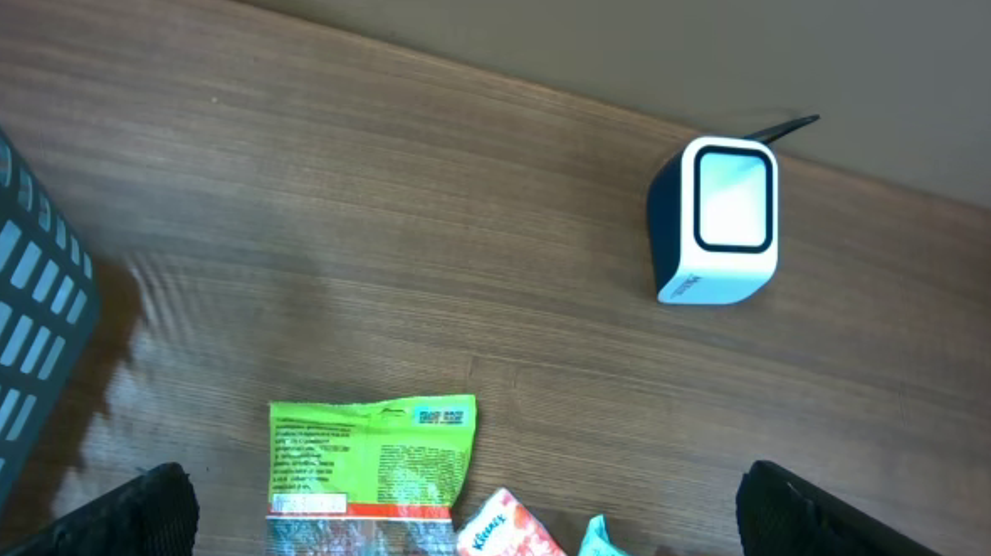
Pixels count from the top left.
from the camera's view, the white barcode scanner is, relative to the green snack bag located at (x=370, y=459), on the right.
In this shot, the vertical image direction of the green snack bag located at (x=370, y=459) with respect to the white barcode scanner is down.
